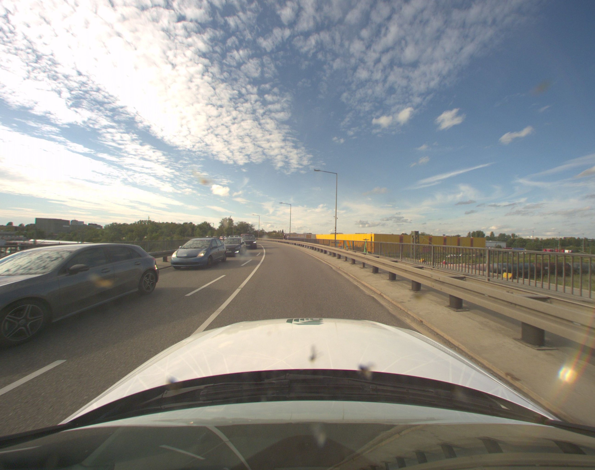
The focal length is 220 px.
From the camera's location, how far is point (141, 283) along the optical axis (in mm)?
5828

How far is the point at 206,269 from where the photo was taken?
10447 millimetres

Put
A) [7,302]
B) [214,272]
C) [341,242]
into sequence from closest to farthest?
[7,302] → [214,272] → [341,242]

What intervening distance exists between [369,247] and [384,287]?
1003 cm

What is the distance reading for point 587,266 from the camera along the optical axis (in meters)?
4.27

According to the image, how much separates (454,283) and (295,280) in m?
4.64

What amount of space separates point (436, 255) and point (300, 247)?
18.0 m

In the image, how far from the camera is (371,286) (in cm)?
620

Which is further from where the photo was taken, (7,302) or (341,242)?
(341,242)

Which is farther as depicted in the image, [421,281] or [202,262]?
[202,262]

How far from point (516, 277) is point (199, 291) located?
989 centimetres

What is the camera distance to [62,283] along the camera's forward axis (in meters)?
3.83

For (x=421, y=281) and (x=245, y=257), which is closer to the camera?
(x=421, y=281)

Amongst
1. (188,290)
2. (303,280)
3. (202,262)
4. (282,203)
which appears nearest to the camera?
(188,290)

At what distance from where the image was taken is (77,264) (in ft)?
16.9

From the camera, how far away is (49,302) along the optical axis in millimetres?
3657

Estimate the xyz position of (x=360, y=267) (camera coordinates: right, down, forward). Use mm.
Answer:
(2471, 1412, 9291)

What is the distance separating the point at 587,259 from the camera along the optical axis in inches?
173

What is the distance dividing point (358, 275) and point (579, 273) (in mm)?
4913

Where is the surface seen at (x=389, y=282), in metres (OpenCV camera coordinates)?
(2.56, 1.40, 6.50)

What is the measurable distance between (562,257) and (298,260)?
1036 centimetres

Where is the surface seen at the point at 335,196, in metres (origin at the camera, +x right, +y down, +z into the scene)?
(3.88, -4.19, 25.16)

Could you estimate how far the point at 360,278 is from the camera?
24.1ft
